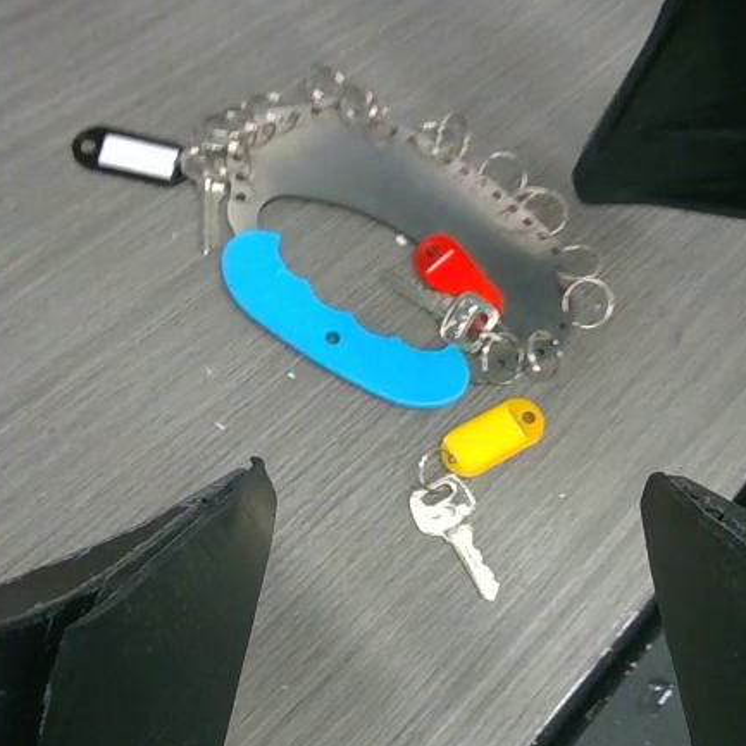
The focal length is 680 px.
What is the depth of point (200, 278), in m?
0.279
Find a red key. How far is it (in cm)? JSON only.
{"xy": [448, 269], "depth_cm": 30.1}
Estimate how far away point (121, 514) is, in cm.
24.8
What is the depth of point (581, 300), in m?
0.318
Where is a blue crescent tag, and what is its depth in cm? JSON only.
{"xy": [329, 324], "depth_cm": 28.3}
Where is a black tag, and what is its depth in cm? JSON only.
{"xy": [128, 155], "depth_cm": 28.4}
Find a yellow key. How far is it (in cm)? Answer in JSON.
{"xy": [491, 436], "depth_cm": 28.4}
